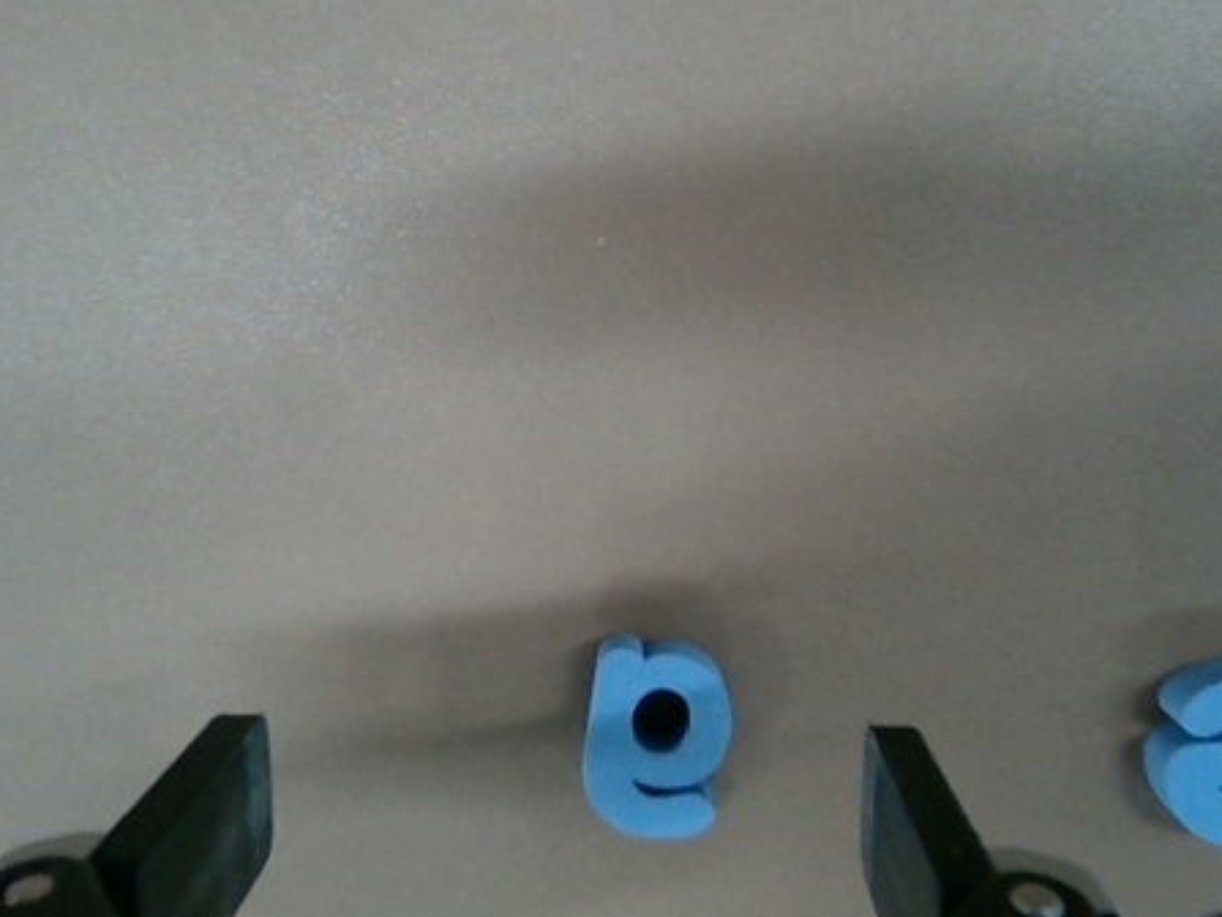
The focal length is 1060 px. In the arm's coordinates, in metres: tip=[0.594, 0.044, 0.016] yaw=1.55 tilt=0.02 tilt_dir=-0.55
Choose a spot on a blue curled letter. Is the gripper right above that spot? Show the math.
Blue curled letter: pixel (658, 708)
Where the gripper would land: (571, 747)
Offset right in the picture ≈ 0.015 m
Offset up in the picture ≈ 0.003 m
Picture right, in the arm's axes = (cos(yaw), sin(yaw)) = (cos(1.55), sin(1.55)) = (0.021, 1.000)
Picture up, in the arm's axes = (-sin(yaw), cos(yaw)) = (-1.000, 0.021)
Move = offset right · picture right + offset up · picture up = 0.015 · (0.021, 1.000) + 0.003 · (-1.000, 0.021) = (-0.003, 0.015) m
Goal = tip + move = (0.594, 0.044) + (-0.003, 0.015) = (0.591, 0.059) m
Distance to move = √((-0.003)² + 0.015²) = 0.015 m
Lined up (within 0.02 m)? 0.015 < 0.02, so yes
